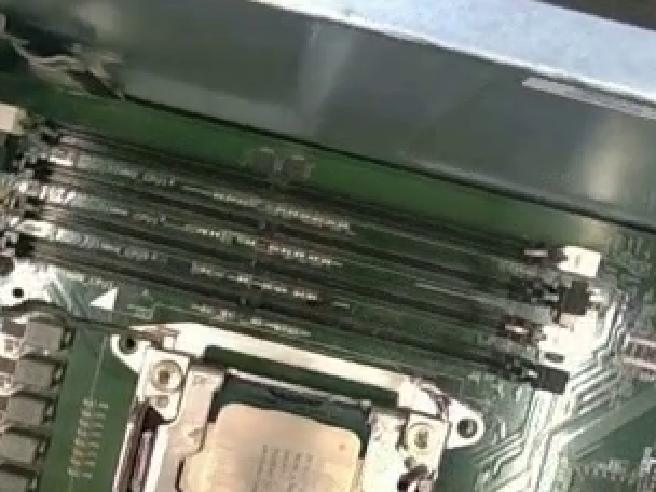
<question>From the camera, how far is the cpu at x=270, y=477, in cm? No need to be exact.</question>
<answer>Around 22 cm.</answer>
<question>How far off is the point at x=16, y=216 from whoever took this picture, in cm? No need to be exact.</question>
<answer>Around 21 cm.</answer>
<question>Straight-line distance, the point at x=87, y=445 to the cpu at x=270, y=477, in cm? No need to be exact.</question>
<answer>Around 5 cm.</answer>
